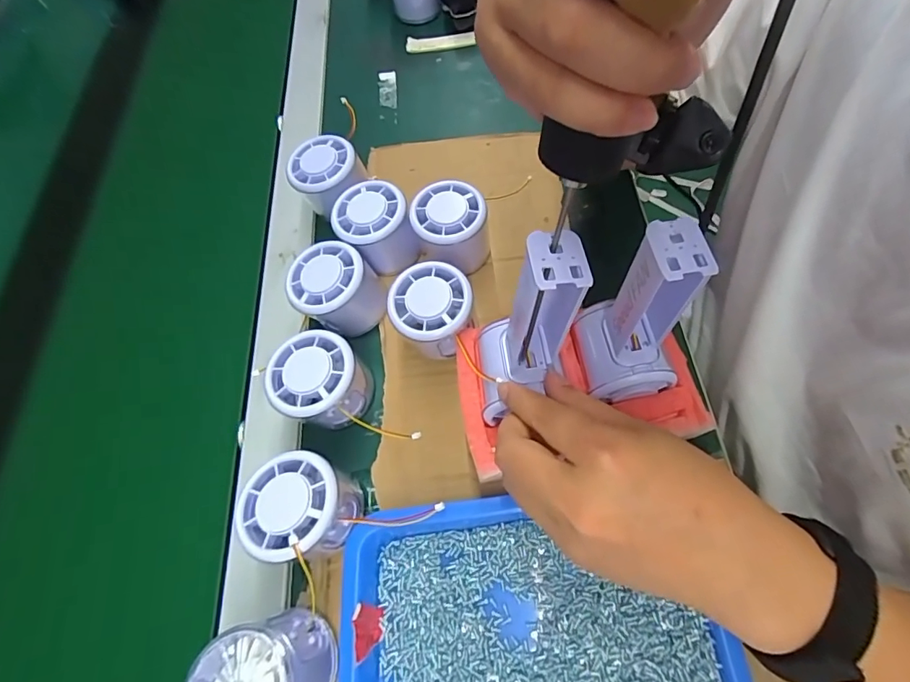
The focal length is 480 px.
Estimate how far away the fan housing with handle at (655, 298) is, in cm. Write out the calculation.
Endpoints: (683, 217), (609, 402)
Physical size ≈ 11.1 cm
Size in the image = √((683 − 609)² + (402 − 217)²) = 199 px
Depth = focal length × physical size ÷ size in the image = 480 × 11.1 ÷ 199 = 26.8 cm
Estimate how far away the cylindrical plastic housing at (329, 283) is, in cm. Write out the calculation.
Endpoints: (293, 261), (384, 314)
Physical size ≈ 8.0 cm
Size in the image = √((384 − 293)² + (314 − 261)²) = 105 px
Depth = focal length × physical size ÷ size in the image = 480 × 8.0 ÷ 105 = 36.6 cm
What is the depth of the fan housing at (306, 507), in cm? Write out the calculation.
Endpoints: (235, 509), (363, 509)
Physical size ≈ 7.9 cm
Size in the image = 363 − 235 = 128 px
Depth = focal length × physical size ÷ size in the image = 480 × 7.9 ÷ 128 = 29.6 cm
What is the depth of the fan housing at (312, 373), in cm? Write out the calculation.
Endpoints: (263, 380), (372, 381)
Physical size ≈ 7.5 cm
Size in the image = √((372 − 263)² + (381 − 380)²) = 109 px
Depth = focal length × physical size ÷ size in the image = 480 × 7.5 ÷ 109 = 33.0 cm
